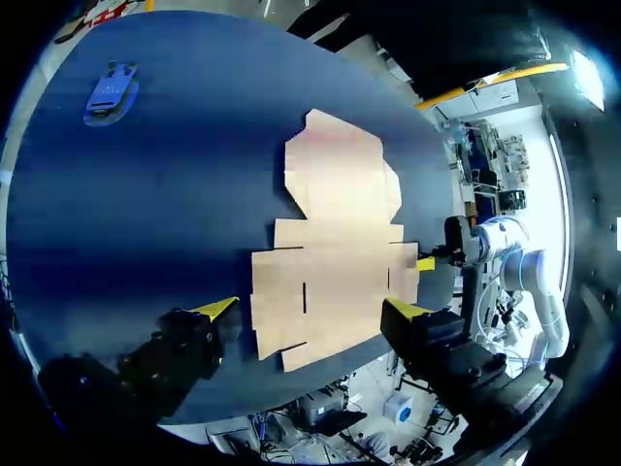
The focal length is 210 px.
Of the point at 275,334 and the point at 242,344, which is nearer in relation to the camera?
the point at 242,344

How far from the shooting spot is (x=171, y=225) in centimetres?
18.2

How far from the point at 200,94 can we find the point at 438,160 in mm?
702

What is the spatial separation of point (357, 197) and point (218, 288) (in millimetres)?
251

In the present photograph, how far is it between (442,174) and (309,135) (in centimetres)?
56.3

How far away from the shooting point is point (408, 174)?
445 millimetres

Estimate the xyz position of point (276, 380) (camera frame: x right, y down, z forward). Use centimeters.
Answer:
(-5.2, 21.9, 23.3)

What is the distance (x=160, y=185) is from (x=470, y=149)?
14.422ft

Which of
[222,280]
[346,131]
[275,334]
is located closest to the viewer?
[222,280]

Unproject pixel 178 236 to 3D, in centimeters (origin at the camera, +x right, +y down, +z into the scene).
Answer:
(-14.3, 0.9, 18.6)

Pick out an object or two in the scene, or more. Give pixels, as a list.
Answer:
- blue phone stand (113,91)

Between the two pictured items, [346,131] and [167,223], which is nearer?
[167,223]

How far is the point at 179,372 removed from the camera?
43mm

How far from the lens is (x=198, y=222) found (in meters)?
0.200

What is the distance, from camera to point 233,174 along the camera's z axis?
224mm

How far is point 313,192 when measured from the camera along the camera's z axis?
0.286 metres

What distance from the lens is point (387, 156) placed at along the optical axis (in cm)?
39.8

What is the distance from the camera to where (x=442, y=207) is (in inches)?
22.23
